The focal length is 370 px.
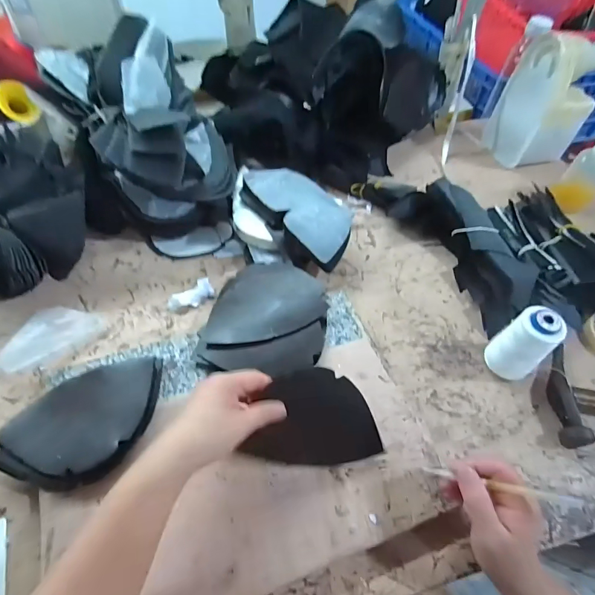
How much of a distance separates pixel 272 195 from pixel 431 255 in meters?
0.272

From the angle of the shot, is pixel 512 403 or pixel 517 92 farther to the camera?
pixel 517 92

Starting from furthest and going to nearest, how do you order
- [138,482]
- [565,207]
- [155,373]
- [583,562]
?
[565,207]
[583,562]
[155,373]
[138,482]

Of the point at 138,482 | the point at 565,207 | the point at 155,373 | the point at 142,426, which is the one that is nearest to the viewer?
the point at 138,482

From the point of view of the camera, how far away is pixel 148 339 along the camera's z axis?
51.2 centimetres

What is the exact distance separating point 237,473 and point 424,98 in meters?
0.747

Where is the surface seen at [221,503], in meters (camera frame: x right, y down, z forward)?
(-0.077, 0.210, 0.371)

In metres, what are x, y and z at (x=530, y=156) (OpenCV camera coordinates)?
(0.446, -0.267, 0.724)

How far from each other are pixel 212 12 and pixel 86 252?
25.39 inches

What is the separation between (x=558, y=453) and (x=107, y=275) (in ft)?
2.118

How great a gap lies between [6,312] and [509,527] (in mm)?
663

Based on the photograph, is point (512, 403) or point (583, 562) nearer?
point (512, 403)

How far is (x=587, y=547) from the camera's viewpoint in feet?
1.674

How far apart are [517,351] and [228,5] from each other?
91.4cm

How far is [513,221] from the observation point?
631 millimetres

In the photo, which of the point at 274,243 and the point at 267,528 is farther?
the point at 274,243

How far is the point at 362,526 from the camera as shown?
1.169 ft

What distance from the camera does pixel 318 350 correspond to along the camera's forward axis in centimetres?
47.0

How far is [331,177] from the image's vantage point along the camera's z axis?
2.278 feet

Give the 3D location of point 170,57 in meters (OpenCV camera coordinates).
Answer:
(-0.181, -0.339, 0.550)

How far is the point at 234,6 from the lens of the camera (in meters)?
0.849

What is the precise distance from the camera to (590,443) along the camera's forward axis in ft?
1.324

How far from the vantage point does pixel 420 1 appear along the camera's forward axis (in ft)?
3.397
